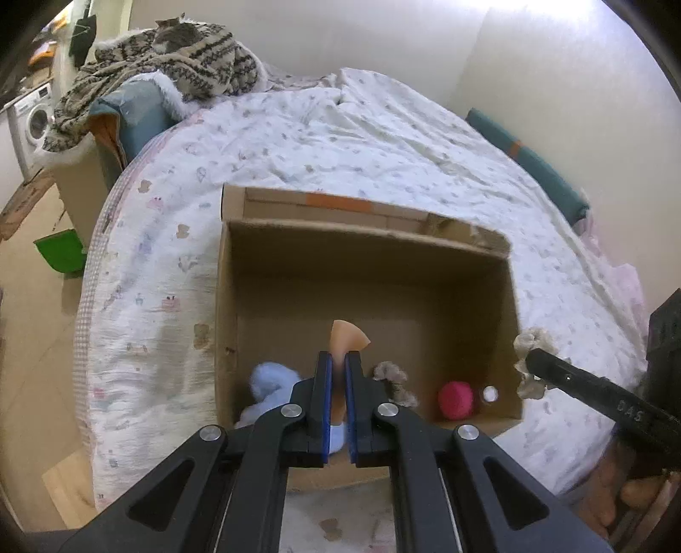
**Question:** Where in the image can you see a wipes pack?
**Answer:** Not visible

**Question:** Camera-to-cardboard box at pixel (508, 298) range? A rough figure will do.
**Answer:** 24 cm

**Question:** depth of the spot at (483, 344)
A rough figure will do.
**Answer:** 27 cm

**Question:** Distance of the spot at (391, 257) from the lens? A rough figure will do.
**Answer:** 23 cm

